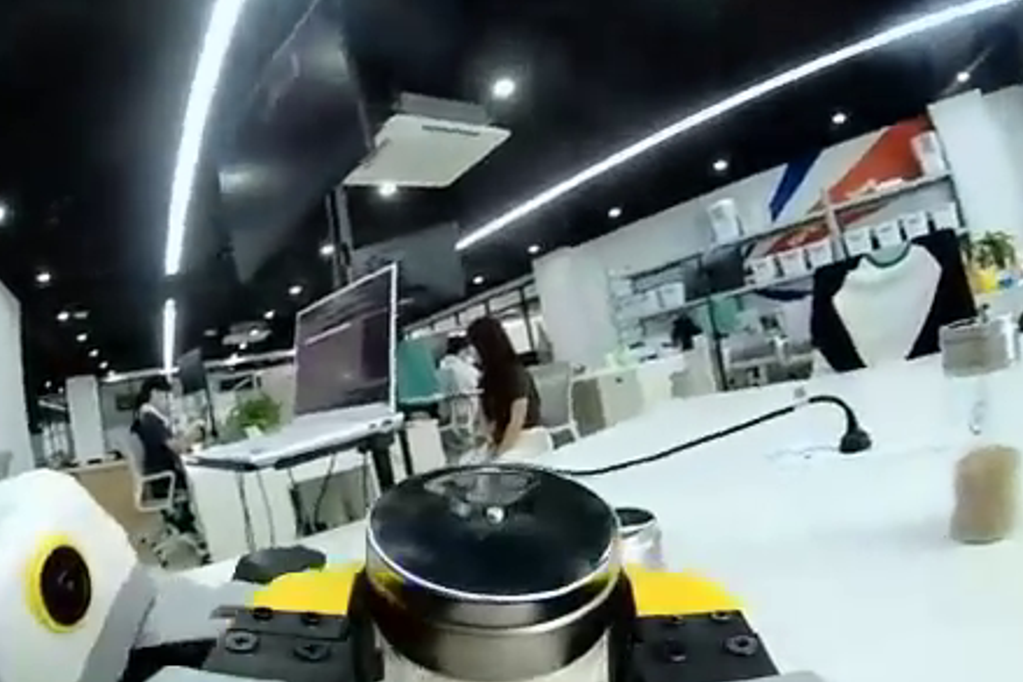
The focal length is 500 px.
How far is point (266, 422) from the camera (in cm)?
297.2
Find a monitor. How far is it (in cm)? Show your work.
Position in the image: (343, 331)
Edge pixels: (342, 407), (346, 286)
Apparent span = sqrt((346 - 342)^2 + (407 - 286)^2) = 121 px
True span ≈ 22.1 cm
Depth = focal length * true span / apparent span = 500 * 22.1 / 121 = 91.3 cm
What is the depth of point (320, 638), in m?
0.07
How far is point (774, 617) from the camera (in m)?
0.20
